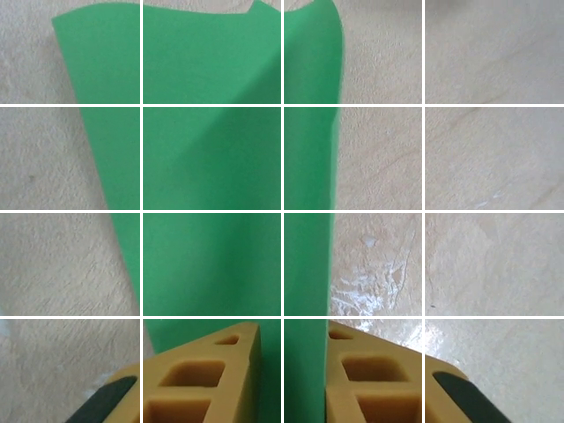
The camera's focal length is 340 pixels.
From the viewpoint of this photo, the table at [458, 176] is 0.130 meters away.
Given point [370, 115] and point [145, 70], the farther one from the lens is point [370, 115].
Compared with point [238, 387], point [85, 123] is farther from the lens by 0.041 meters.
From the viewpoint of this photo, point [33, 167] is 0.098 meters away.
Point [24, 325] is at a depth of 0.087 meters.
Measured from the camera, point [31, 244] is 0.093 meters away.
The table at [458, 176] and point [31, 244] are 0.142 meters apart.
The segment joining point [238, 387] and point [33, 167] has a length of 0.086 meters.
